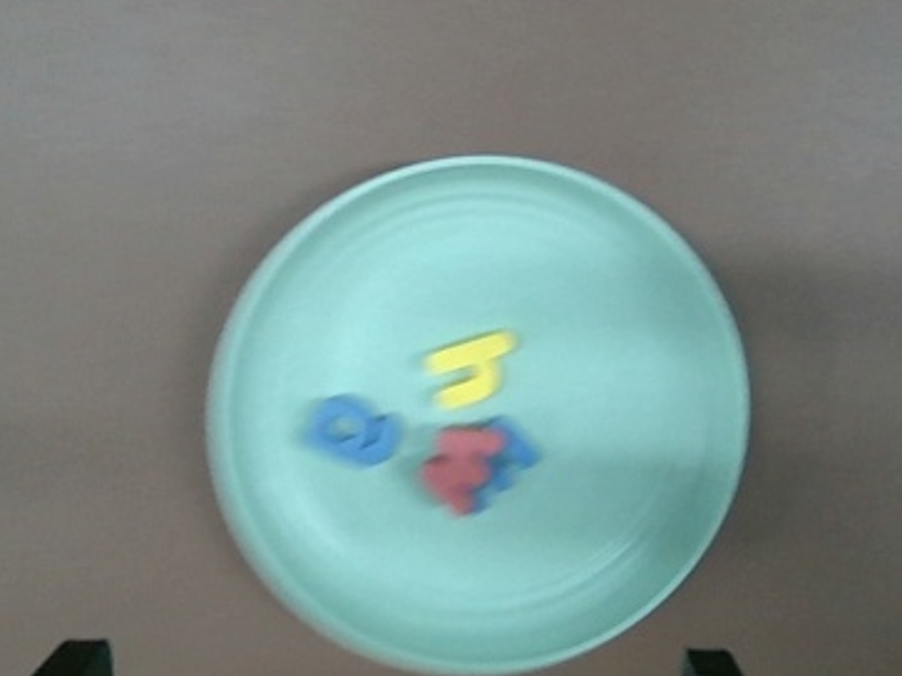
Before I do anything, I need to know how wide the green plate near 627,388 is.
1: 85.1 cm 2: 52.7 cm 3: 20.2 cm 4: 32.6 cm
Answer: 3
please estimate depth for the green plate near 627,388
1: 38.2 cm 2: 72.5 cm 3: 137.4 cm 4: 260.6 cm
Answer: 1
